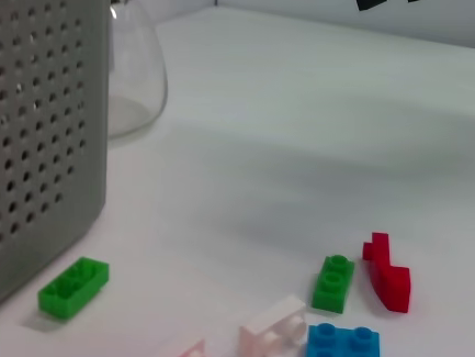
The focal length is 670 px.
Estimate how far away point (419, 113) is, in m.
0.59
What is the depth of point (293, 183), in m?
0.45
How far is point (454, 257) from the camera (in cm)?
37.6
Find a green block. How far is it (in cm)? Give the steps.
Location: (71, 290)
Endpoints: (47, 312), (101, 262)
Apparent size = sqrt((101 - 47)^2 + (312 - 262)^2) = 74 px
True size ≈ 3.3 cm
Depth = focal length * true size / apparent size = 670 * 3.3 / 74 = 29.9 cm
